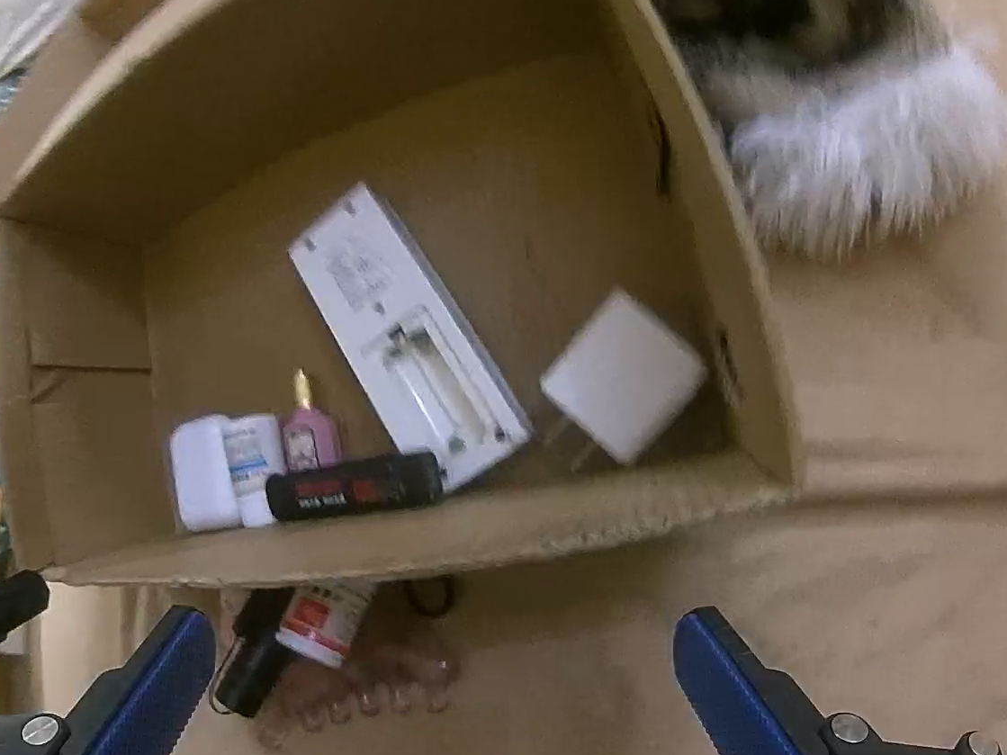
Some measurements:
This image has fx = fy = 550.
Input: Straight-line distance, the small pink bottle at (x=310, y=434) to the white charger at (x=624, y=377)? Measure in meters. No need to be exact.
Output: approximately 0.13 meters
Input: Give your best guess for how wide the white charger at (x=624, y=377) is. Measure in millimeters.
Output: approximately 42 millimeters
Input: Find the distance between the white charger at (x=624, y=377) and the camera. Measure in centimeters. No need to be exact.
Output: approximately 17 centimeters
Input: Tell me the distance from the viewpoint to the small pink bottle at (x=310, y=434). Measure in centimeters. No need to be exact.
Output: approximately 23 centimeters
